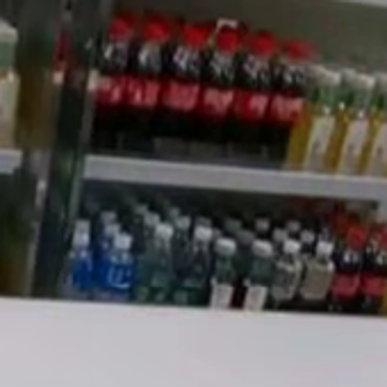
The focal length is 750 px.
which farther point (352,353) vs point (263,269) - Point (263,269)
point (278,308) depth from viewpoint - 1.62 m
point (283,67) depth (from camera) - 1.50 m
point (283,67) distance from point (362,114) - 0.19 m
